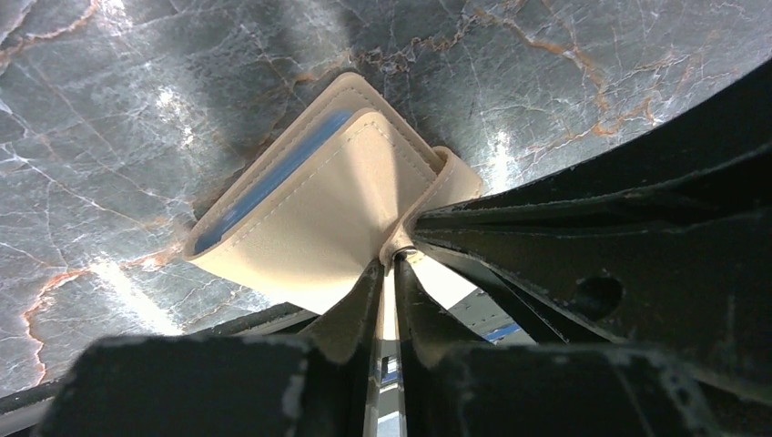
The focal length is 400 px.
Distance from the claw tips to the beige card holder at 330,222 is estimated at 3 centimeters.
